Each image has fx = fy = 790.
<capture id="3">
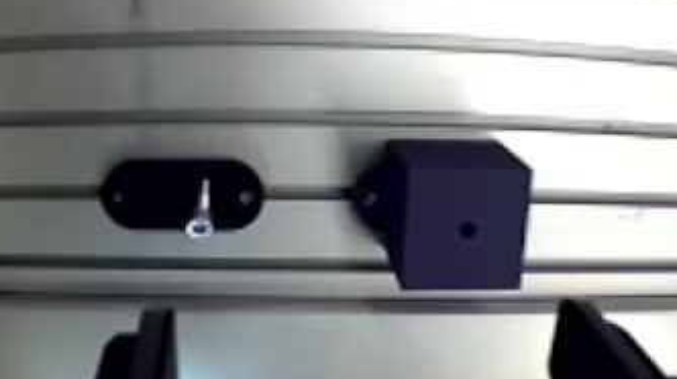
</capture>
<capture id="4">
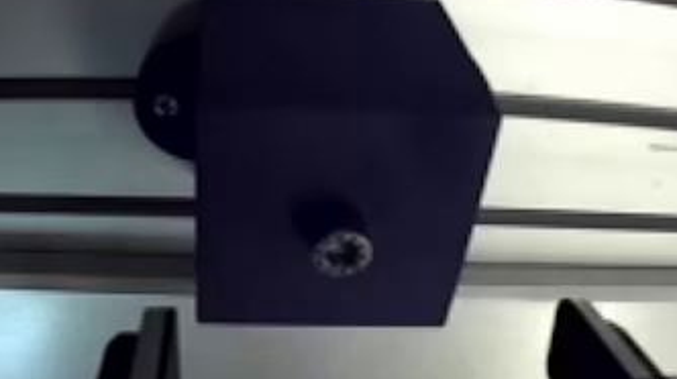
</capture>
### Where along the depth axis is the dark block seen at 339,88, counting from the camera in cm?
19.2

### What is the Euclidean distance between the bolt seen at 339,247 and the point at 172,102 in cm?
8.1

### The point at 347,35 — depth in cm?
21.5

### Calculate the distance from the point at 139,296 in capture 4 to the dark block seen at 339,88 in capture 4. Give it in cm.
14.3

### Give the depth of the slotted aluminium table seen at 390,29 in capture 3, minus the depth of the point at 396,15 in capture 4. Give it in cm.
25.5

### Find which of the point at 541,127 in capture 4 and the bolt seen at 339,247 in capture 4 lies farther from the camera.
point at 541,127 in capture 4

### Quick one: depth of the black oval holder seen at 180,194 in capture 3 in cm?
48.6

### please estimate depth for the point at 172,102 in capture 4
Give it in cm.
24.6

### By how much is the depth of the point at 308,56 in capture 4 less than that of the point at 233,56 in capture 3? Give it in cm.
27.6

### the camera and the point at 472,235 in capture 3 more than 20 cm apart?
yes

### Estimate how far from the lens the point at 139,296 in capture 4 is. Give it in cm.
29.3

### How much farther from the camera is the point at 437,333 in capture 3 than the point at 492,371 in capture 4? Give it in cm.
19.3

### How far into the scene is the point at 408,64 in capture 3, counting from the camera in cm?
49.1

